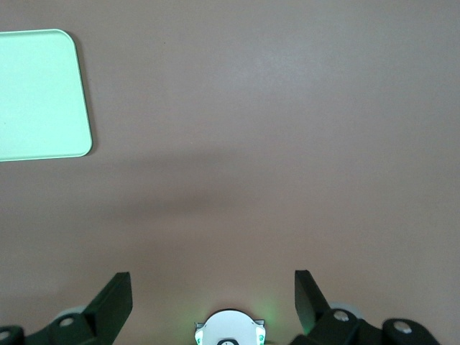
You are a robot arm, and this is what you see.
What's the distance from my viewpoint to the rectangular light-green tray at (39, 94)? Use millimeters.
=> 601 mm
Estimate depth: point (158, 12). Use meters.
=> 0.561 m
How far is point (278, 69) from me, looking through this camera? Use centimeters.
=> 58.5 cm
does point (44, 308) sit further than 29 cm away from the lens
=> Yes
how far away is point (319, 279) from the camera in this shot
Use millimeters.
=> 706 mm
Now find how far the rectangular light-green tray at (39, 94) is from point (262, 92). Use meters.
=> 0.485 m
